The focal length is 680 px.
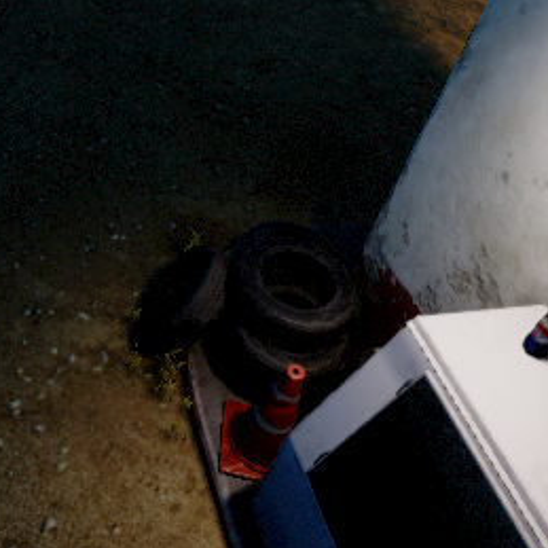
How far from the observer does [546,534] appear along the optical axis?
2.39m

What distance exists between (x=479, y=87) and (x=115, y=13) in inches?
207

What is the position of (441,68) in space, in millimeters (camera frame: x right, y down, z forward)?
(1900, -2428, 8095)

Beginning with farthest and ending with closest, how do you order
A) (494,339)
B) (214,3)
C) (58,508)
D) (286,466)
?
(214,3) > (58,508) > (286,466) > (494,339)

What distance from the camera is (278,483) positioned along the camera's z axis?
3387 mm

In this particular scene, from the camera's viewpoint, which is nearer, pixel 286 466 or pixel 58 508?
pixel 286 466

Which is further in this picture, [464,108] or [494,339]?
[464,108]

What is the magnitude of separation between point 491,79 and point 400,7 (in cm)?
650

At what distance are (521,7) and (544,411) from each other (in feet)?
5.28

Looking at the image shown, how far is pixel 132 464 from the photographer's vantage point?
3.80 meters

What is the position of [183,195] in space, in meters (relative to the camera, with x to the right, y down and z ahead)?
(-0.74, -0.63, 5.35)

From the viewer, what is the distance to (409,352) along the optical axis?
2.82 metres

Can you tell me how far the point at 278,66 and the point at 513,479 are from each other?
5.57 m

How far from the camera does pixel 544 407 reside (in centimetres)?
270

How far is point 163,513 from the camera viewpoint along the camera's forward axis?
367cm

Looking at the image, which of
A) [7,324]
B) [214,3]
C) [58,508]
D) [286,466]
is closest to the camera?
[286,466]

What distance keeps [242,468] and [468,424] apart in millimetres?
1592

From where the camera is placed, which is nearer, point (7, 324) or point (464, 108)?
point (464, 108)

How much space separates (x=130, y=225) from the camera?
16.4 feet

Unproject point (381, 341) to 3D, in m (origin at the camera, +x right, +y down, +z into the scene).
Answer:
(0.57, 0.35, 4.17)

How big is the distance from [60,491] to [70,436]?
31 centimetres

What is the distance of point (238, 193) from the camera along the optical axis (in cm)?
555

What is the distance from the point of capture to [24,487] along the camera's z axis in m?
3.53
